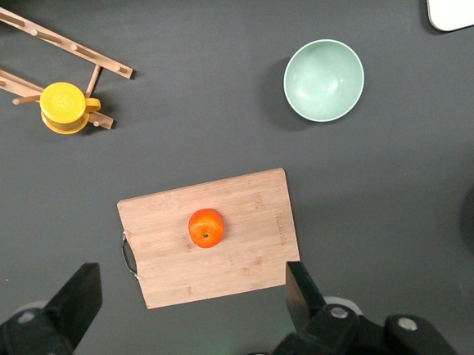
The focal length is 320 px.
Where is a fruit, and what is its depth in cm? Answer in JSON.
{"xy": [205, 222], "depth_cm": 56.6}
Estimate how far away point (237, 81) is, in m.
0.583
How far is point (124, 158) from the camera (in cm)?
61.3
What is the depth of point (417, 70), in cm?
57.5
